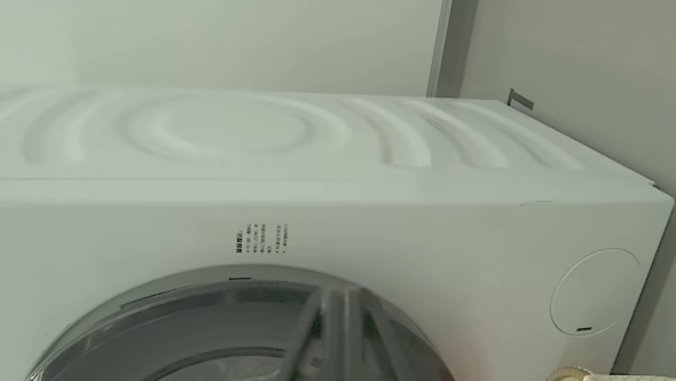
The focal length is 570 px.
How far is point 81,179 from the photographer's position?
415mm

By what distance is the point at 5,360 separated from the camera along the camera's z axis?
42.4 centimetres

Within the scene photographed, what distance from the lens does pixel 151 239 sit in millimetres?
402

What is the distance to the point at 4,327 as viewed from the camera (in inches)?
16.36

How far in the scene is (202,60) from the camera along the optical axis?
2.956 feet

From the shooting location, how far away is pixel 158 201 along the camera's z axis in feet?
1.30

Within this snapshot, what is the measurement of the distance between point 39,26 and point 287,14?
36.4cm

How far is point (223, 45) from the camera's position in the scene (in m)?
0.90

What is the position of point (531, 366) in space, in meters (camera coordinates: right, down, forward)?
(0.179, 0.163, 0.516)

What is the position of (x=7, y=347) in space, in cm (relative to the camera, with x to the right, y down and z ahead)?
(-25.8, 12.1, 42.1)

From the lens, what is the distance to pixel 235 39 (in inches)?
35.54

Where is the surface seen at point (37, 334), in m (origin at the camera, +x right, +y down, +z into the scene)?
(-0.233, 0.111, 0.421)

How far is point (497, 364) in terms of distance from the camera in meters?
0.51
